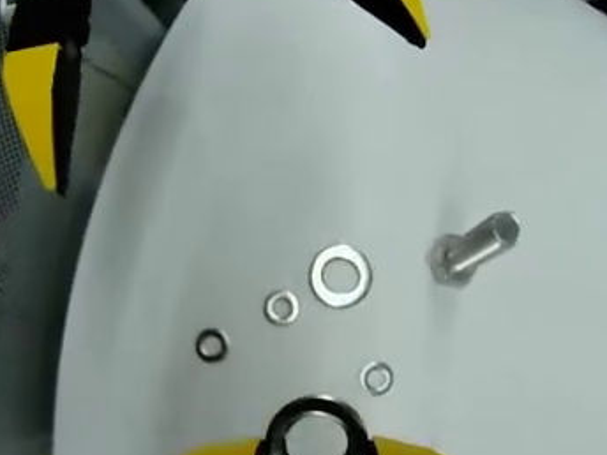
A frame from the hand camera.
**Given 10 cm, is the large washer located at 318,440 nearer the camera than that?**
No

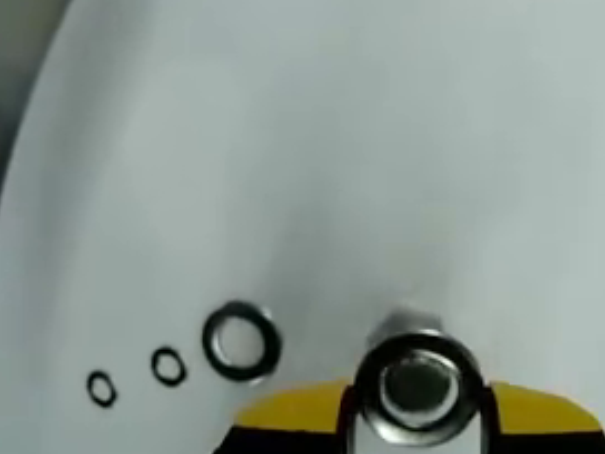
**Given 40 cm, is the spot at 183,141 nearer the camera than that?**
Yes

